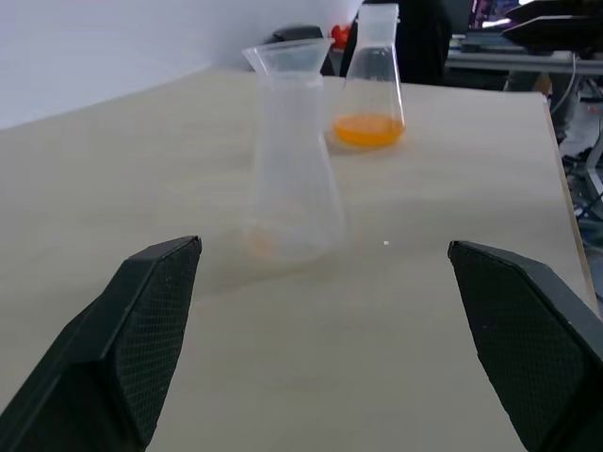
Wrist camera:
What depth does the camera see the spot at pixel x=527, y=432 at? [inches] Round it.
3
Based on this photo, what's the distance between the spot at pixel x=134, y=260 and the spot at pixel x=567, y=433? [inches] Round it.
3
Would you say the spot at pixel x=186, y=268 lies more than 1 inch from where the camera is? Return a boolean.
True
What's the depth of the spot at pixel x=540, y=134 in this frame? [inches] Round it.
20
Distance of the spot at pixel x=488, y=286 from camera < 1 inch? Return a boolean.
False
depth of the spot at pixel x=134, y=260
[inches] Round it.
3
Straight-line distance, the spot at pixel x=186, y=268 to the spot at pixel x=527, y=432? [inches] Round it.
3
